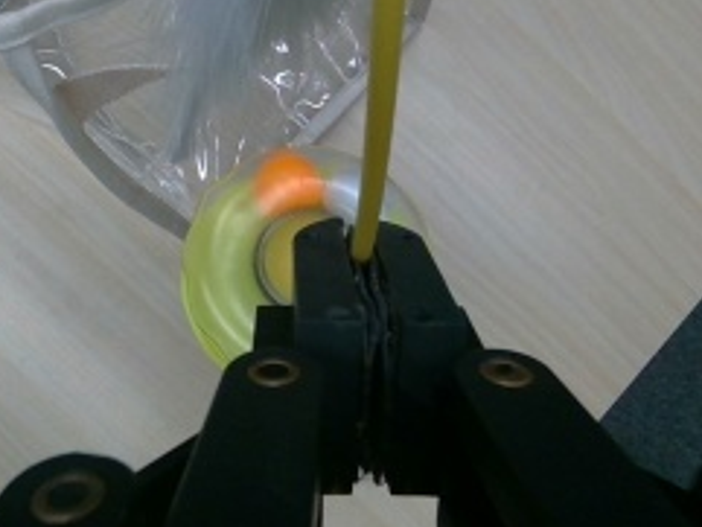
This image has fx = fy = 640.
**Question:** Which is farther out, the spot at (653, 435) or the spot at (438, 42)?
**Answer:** the spot at (653, 435)

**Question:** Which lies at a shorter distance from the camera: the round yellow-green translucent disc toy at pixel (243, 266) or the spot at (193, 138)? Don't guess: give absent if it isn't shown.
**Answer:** the round yellow-green translucent disc toy at pixel (243, 266)

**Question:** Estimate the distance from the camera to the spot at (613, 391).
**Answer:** approx. 420 mm

